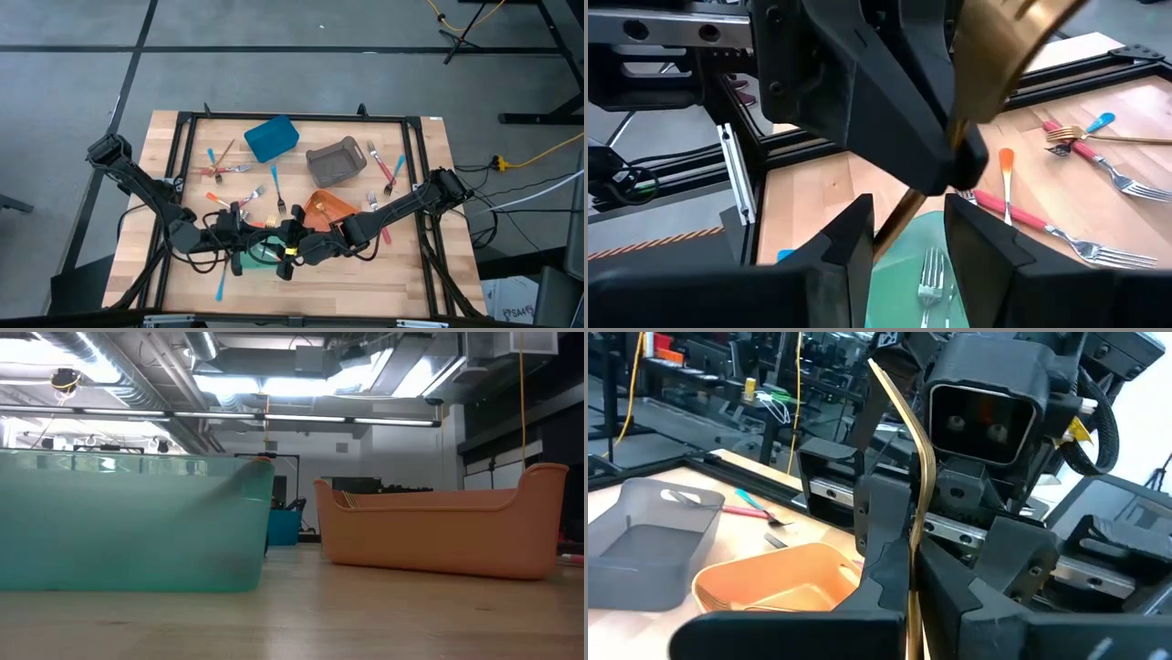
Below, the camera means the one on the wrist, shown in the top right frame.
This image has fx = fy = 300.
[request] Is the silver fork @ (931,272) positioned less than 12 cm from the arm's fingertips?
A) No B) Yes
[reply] A)
